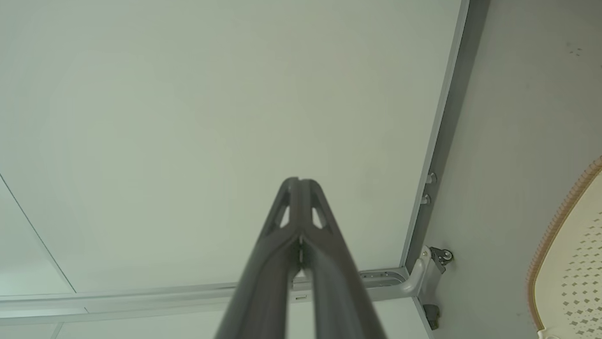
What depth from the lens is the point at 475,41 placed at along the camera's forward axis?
0.757 m

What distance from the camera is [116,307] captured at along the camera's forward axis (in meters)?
1.014

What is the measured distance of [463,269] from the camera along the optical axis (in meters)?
0.885

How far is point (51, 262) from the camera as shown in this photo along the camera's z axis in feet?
3.157

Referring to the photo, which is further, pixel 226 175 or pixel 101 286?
pixel 101 286

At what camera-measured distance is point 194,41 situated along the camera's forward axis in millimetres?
668

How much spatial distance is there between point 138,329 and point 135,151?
1.890 feet

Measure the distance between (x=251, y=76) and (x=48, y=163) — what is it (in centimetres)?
58.2

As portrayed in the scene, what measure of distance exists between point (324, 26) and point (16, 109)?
745 millimetres

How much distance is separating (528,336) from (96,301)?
1.227m

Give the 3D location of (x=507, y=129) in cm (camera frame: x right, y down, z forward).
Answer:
(44.3, -8.5, 68.0)

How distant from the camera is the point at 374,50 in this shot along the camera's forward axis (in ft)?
2.354

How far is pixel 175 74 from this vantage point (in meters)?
0.701

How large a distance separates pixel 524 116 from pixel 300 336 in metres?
0.797

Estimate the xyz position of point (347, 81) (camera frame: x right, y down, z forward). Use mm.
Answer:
(112, -211, 751)

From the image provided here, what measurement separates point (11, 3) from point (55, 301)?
3.045 feet

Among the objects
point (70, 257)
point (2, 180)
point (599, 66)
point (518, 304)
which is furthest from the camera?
point (70, 257)

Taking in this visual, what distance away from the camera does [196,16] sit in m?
0.642

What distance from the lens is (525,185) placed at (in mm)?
645

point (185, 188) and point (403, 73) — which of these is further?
point (185, 188)

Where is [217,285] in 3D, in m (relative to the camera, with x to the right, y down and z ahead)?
(-0.292, 0.404, 1.085)

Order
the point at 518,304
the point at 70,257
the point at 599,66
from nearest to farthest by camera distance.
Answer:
the point at 599,66
the point at 518,304
the point at 70,257

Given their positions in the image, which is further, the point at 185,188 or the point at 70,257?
the point at 70,257
